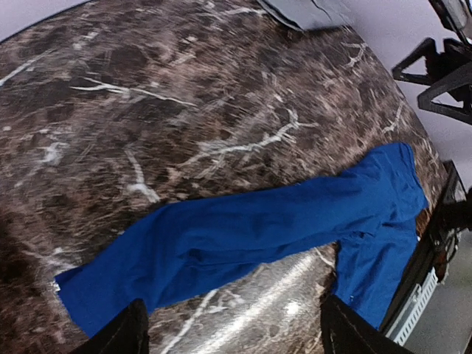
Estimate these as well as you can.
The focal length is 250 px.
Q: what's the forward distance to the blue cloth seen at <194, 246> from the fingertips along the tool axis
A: Approx. 122 millimeters.
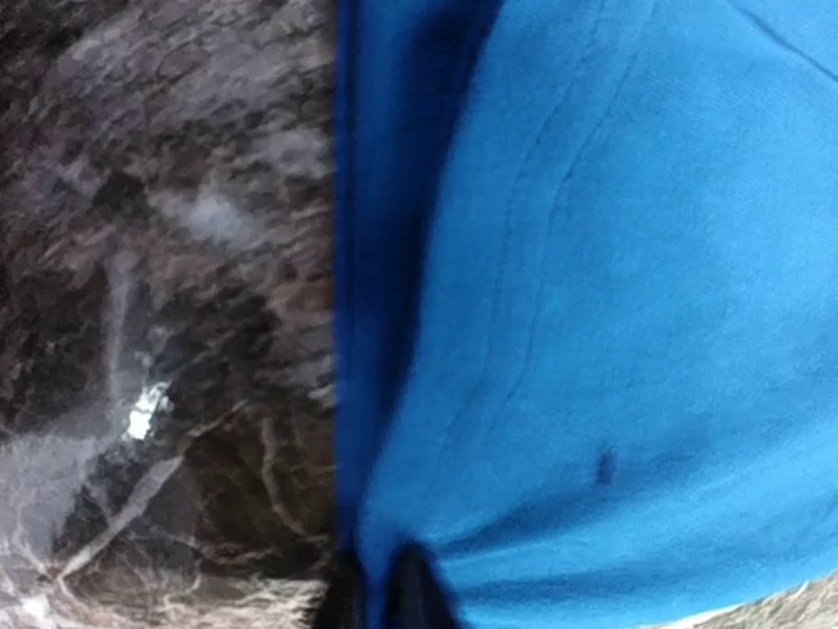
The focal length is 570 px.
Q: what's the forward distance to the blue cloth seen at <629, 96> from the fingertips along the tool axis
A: Approx. 15 millimeters.
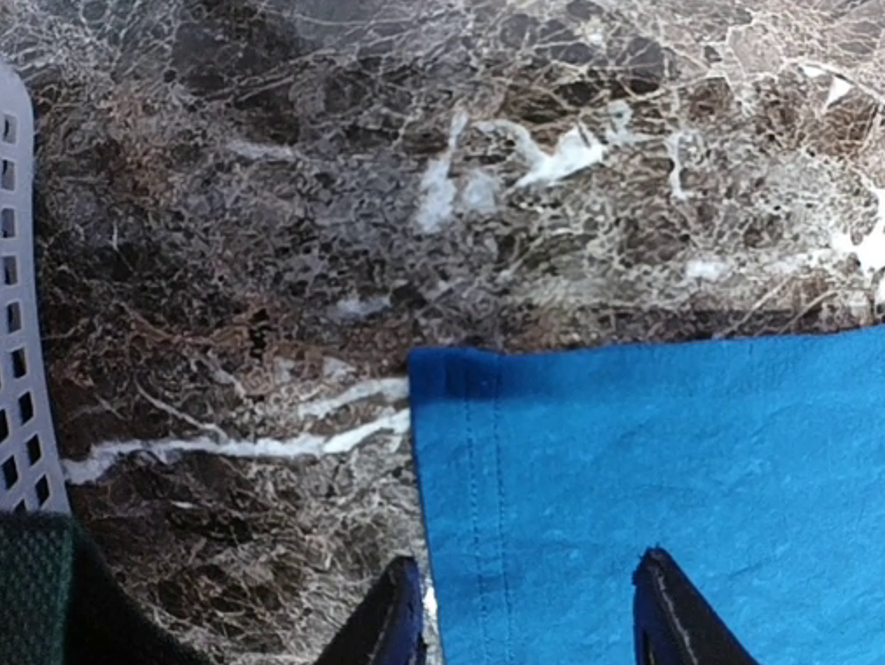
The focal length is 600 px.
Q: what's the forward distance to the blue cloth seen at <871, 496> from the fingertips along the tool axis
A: Approx. 41 millimeters.
